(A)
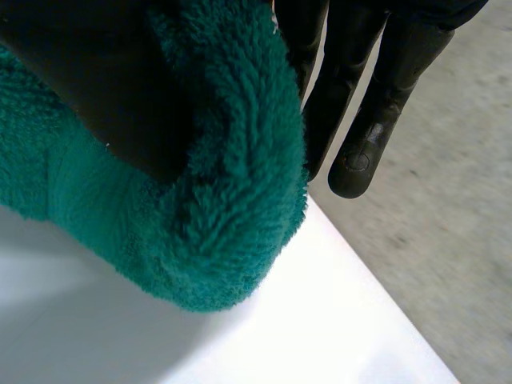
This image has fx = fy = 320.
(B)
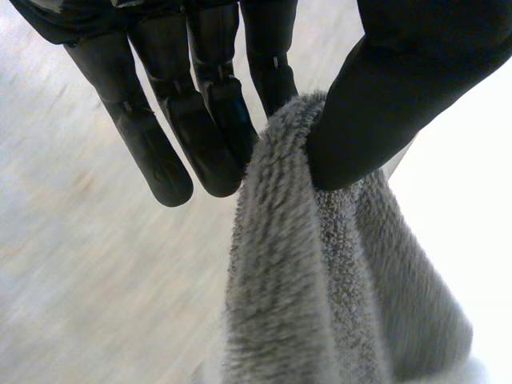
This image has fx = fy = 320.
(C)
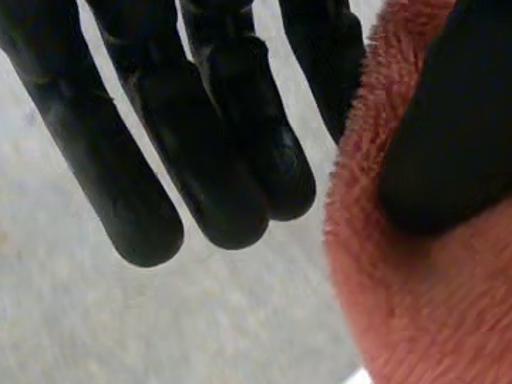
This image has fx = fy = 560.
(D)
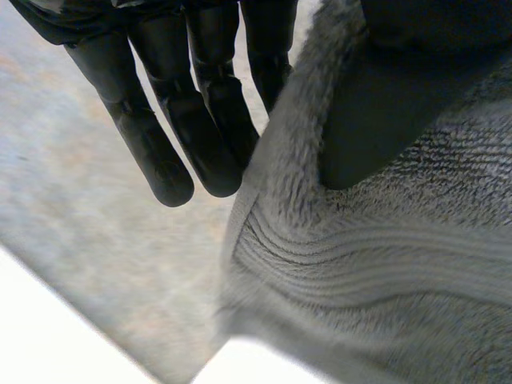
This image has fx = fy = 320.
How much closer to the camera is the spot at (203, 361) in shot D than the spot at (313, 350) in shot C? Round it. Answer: 14cm.
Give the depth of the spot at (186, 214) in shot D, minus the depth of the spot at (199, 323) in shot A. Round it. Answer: 36cm.
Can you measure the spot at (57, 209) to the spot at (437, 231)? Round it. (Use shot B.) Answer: 53cm.
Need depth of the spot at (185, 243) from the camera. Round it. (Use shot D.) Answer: 55cm.
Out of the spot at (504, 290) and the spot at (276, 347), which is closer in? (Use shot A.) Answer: The spot at (276, 347).
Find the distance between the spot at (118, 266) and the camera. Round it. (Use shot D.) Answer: 54cm.
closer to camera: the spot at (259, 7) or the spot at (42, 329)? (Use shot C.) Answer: The spot at (42, 329).
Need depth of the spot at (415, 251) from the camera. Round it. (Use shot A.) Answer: 53cm.
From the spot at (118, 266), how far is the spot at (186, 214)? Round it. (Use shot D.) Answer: 15cm.
